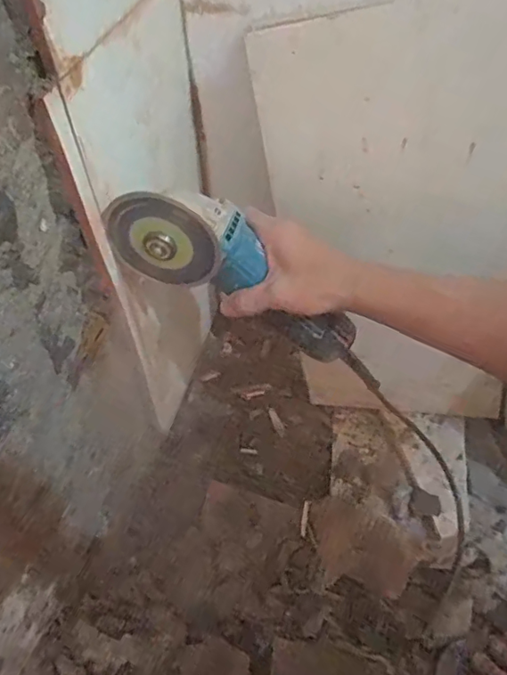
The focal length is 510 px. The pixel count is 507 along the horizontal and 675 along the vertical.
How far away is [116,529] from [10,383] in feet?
1.124

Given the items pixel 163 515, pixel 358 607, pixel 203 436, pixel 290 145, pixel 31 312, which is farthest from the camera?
pixel 203 436

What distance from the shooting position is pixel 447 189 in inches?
21.04

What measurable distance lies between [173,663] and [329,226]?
0.503m

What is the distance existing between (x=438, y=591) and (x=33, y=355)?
0.513 meters

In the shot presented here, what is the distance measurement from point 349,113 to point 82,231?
0.942 feet

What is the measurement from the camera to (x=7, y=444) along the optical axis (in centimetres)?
39.5

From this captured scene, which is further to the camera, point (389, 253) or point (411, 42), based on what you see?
point (389, 253)

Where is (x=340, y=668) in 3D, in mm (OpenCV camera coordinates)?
(91, 352, 574)

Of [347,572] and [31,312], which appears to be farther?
[347,572]

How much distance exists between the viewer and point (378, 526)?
64.8cm

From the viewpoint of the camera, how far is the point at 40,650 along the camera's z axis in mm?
566

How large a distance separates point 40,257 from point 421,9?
38.9 centimetres

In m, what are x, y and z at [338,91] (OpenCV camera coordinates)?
(0.082, -0.241, 0.496)

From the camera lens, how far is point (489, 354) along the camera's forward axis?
448 millimetres

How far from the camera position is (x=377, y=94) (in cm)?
49.0

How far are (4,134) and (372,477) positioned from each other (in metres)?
0.577

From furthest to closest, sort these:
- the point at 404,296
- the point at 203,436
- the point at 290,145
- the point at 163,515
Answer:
1. the point at 203,436
2. the point at 163,515
3. the point at 290,145
4. the point at 404,296

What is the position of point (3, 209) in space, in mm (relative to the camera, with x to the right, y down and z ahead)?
(-170, -87, 334)

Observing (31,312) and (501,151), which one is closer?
(31,312)

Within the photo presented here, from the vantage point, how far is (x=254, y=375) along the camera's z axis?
82.7 cm

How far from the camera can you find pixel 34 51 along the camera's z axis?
0.327 meters

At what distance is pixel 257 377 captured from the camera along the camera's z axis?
825mm
